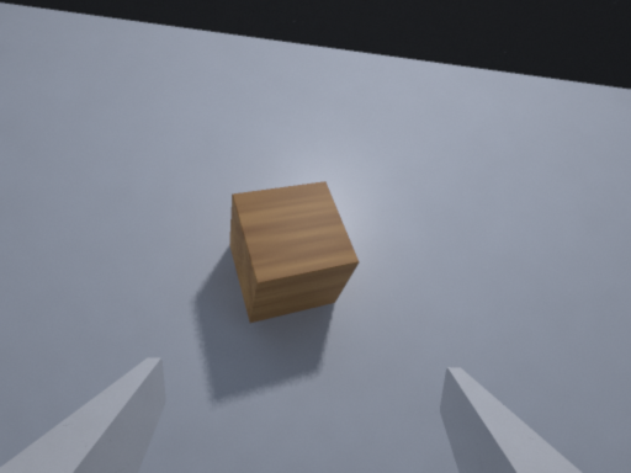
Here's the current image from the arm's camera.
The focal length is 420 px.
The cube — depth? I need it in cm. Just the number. 17.2
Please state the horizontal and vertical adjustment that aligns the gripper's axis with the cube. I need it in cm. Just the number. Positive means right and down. -0.8, -2.1
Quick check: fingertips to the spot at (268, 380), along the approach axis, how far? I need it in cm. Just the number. 5.3
